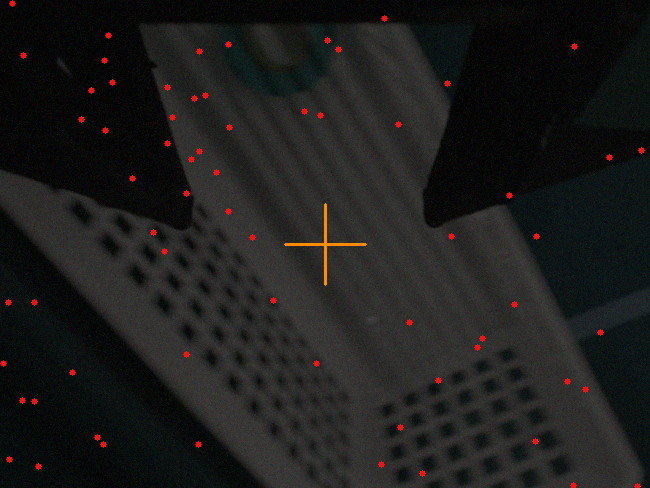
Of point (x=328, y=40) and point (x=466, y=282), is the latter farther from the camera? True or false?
true
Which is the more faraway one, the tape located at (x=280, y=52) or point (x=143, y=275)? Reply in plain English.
the tape located at (x=280, y=52)
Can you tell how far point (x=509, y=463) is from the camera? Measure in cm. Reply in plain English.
That's 32.4 centimetres.
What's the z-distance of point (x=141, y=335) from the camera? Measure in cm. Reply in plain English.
24.2 centimetres, roughly.
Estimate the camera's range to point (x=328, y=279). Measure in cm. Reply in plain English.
37.3 centimetres, roughly.
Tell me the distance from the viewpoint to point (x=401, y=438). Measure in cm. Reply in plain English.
That's 37.0 centimetres.
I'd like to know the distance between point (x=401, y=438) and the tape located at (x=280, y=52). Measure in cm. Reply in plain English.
About 21.8 centimetres, straight-line.
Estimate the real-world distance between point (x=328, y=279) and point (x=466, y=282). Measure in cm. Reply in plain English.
Somewhere around 7.9 centimetres.
